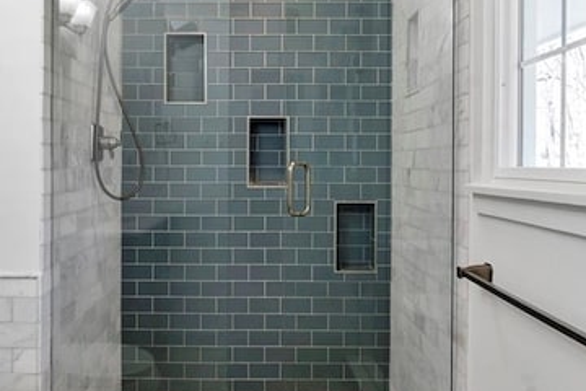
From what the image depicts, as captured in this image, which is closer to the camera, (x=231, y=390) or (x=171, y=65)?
(x=171, y=65)

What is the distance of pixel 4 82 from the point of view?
1.72 metres

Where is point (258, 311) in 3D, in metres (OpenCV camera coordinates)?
(-0.17, 0.54, 2.54)

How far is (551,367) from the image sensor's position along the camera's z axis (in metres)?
1.31

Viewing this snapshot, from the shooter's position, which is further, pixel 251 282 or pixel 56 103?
pixel 251 282

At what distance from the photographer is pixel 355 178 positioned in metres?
2.44

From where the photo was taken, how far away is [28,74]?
5.66 ft

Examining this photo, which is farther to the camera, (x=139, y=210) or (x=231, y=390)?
(x=231, y=390)

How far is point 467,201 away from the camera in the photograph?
70.7 inches

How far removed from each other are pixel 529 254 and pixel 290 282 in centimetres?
132

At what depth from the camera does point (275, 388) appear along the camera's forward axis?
8.45 feet

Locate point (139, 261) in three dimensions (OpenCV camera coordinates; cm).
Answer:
(-59, 25, 206)

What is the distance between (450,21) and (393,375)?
1.45 metres

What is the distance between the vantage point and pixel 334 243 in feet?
8.17

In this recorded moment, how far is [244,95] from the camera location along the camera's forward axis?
2342 mm

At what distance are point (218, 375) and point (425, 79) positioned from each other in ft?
4.63

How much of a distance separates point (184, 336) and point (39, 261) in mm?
642

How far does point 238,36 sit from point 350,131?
2.21 ft

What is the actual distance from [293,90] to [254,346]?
1.21 meters

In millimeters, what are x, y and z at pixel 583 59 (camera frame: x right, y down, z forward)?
(680, -322, 1294)

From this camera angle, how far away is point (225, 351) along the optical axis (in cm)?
221
